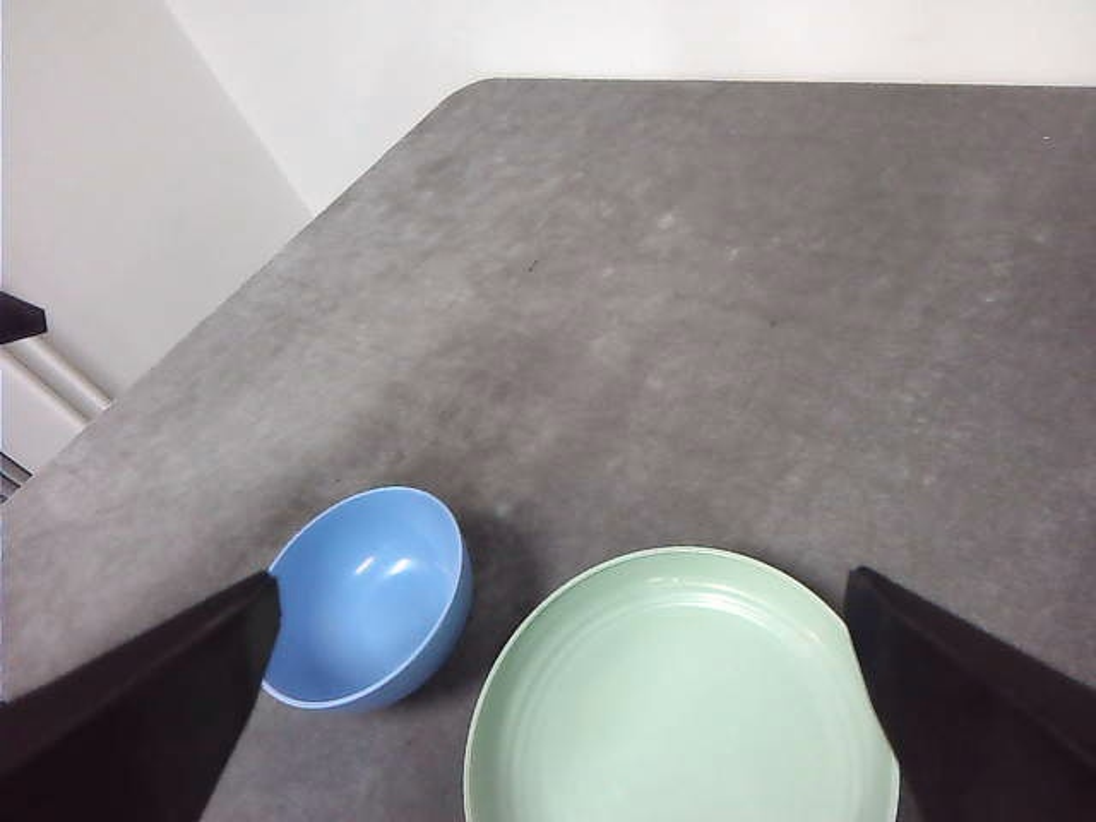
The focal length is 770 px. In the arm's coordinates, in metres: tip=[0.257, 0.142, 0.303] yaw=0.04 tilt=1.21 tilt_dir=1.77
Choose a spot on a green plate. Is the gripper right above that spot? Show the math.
Green plate: at (680, 694)
Spot straight below the gripper: below the image
Offset right in the image ≈ -0.042 m
Offset up in the image ≈ 0.113 m
Image right, in the arm's axes = (cos(yaw), sin(yaw)) = (cos(0.04), sin(0.04)) = (0.999, 0.040)
Image up, in the arm's axes = (-sin(yaw), cos(yaw)) = (-0.040, 0.999)
Move = offset right * image right + offset up * image up = -0.042 * (0.999, 0.040) + 0.113 * (-0.040, 0.999) = (-0.046, 0.111) m
Target = tip + move = (0.257, 0.142) + (-0.046, 0.111) = (0.211, 0.253) m
Distance to move = sqrt((-0.046)^2 + 0.111^2) = 0.120 m
Lined up (within 0.02 m)? 0.120 >= 0.02, so no
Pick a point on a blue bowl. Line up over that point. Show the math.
Blue bowl: at (369, 596)
Spot straight below the gripper: below the image
Offset right in the image ≈ -0.230 m
Offset up in the image ≈ 0.202 m
Image right, in the arm's axes = (cos(yaw), sin(yaw)) = (cos(0.04), sin(0.04)) = (0.999, 0.040)
Image up, in the arm's axes = (-sin(yaw), cos(yaw)) = (-0.040, 0.999)
Move = offset right * image right + offset up * image up = -0.230 * (0.999, 0.040) + 0.202 * (-0.040, 0.999) = (-0.238, 0.193) m
Target = tip + move = (0.257, 0.142) + (-0.238, 0.193) = (0.019, 0.335) m
Distance to move = sqrt((-0.238)^2 + 0.193^2) = 0.306 m
Lined up to begin with (within 0.02 m)? 0.306 >= 0.02, so no
